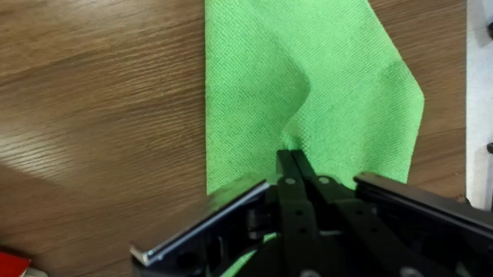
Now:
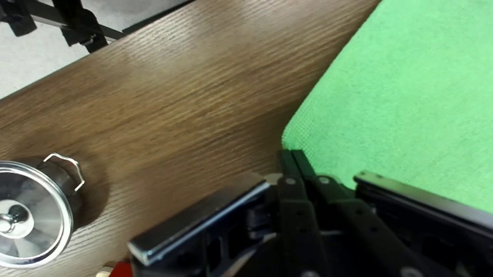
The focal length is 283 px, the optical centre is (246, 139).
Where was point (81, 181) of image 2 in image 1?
out of view
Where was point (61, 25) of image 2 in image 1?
out of view
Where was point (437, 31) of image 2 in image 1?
out of view
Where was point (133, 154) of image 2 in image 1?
out of view
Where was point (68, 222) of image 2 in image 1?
out of view
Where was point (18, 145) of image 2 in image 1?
out of view
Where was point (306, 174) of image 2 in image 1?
on the gripper
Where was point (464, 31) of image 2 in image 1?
out of view
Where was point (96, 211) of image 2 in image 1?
out of view
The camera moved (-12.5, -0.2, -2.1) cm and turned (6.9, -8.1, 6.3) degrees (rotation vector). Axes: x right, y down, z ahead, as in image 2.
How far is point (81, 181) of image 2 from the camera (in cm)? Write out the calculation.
Same point in image 1: out of view, so can't triangulate
Depth by eye ≈ 26.6 cm
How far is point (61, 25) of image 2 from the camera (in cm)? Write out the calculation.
Same point in image 1: out of view, so can't triangulate
Depth by eye ≈ 25.0 cm
